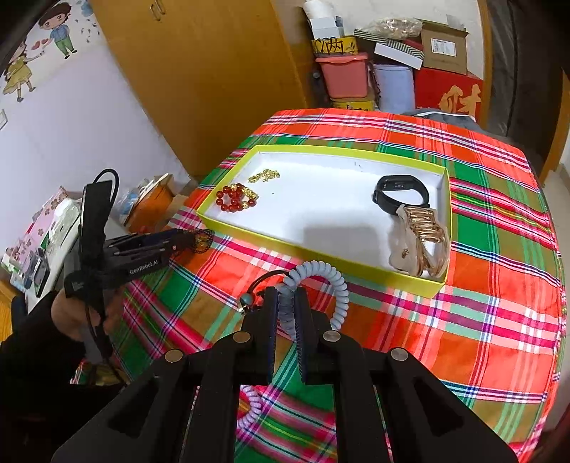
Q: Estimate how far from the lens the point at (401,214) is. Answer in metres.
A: Approx. 0.174 meters
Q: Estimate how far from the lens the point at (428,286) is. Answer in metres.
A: Approx. 0.143 meters
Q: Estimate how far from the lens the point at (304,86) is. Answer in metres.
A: Approx. 0.651 meters
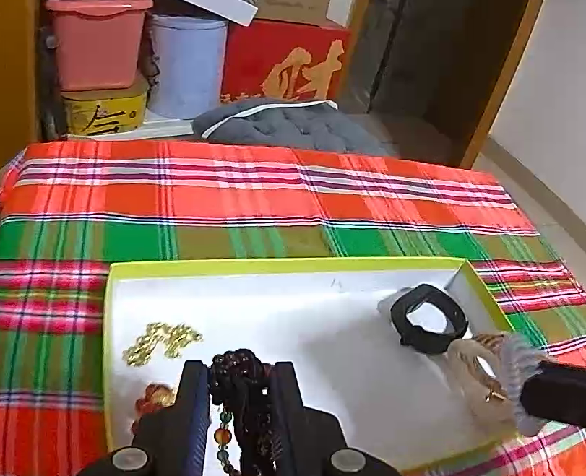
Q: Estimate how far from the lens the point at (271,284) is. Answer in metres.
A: Approx. 0.304 meters
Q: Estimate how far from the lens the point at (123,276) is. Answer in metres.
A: Approx. 0.261 meters
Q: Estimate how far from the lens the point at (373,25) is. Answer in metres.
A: Approx. 1.723 meters
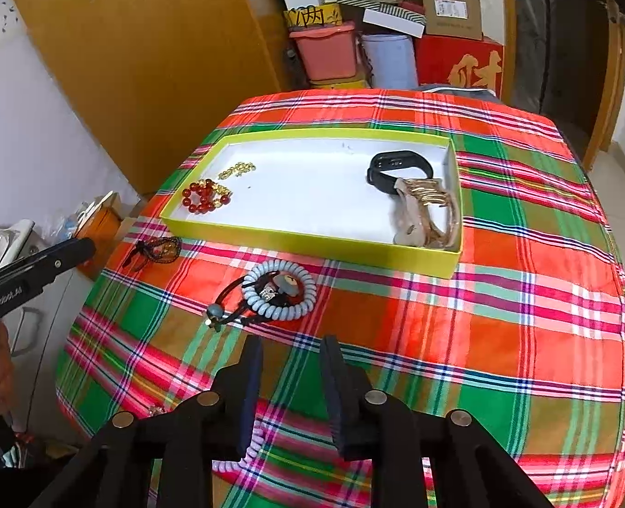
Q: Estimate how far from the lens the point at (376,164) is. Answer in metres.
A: Approx. 0.270 meters
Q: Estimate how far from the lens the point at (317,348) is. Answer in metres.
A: Approx. 0.188 meters
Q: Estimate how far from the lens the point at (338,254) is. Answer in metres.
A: Approx. 0.217 meters
